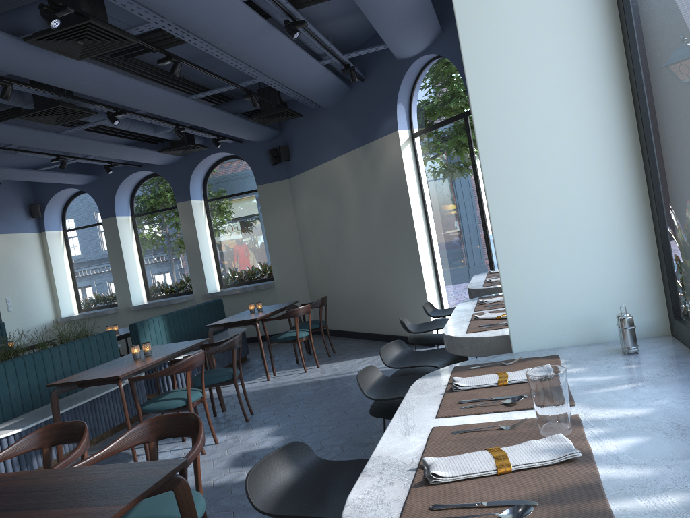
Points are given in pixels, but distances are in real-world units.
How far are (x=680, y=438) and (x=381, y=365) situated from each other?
19.1 ft

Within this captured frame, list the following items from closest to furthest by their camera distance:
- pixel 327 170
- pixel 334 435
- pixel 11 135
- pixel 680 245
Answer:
pixel 680 245 < pixel 334 435 < pixel 11 135 < pixel 327 170

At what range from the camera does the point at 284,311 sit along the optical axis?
34.0ft

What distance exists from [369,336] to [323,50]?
410 centimetres

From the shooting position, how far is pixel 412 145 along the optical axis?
7.35 metres

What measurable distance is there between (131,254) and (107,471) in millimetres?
9658

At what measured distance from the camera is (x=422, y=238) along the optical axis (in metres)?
7.34

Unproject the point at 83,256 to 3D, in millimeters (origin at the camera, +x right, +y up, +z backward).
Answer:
(-5218, 47, -11941)

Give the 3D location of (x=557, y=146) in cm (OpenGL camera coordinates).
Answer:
(67, 36, -189)

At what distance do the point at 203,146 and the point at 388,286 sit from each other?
4202mm

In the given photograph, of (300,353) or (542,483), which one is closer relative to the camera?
(542,483)

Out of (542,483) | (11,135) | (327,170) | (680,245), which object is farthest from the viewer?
(327,170)

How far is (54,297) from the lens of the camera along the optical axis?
38.1ft

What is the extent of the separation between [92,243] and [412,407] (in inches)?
455

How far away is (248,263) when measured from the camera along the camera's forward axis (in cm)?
1100

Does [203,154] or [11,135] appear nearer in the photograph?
[11,135]

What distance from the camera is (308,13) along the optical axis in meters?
6.32

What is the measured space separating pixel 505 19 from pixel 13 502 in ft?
7.74

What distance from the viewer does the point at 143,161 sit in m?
10.0

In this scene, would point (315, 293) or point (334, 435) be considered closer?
point (334, 435)

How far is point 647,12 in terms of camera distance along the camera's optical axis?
1.58 meters

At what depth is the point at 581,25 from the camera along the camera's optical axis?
1.85 m

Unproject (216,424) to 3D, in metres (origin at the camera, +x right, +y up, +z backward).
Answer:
(-1.19, -1.54, -5.56)
